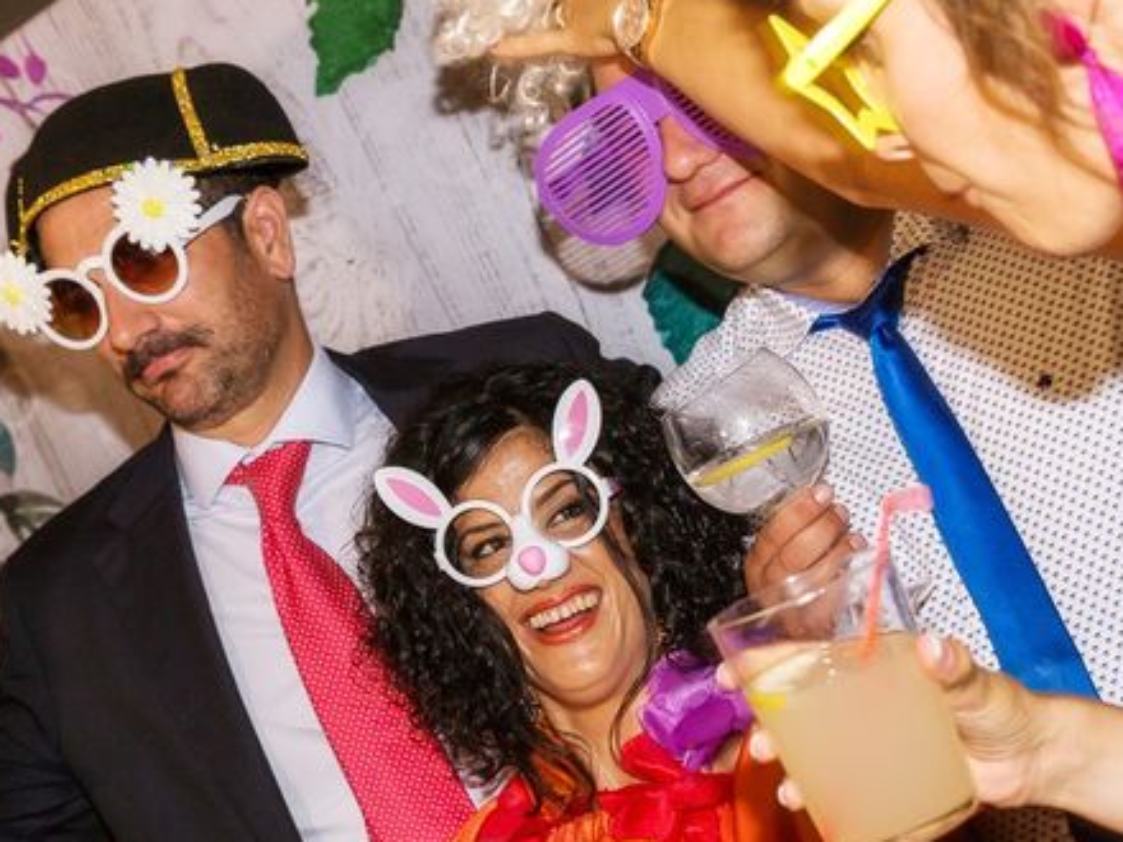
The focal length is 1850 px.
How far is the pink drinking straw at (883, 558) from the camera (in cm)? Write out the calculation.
Edge pixels: (928, 490), (865, 650)
Physical size ~ 13.3 cm
Apparent size = sqrt((928 - 865)**2 + (650 - 490)**2) = 172 px
Depth = focal length * physical size / apparent size = 1850 * 13.3 / 172 = 143.1 cm
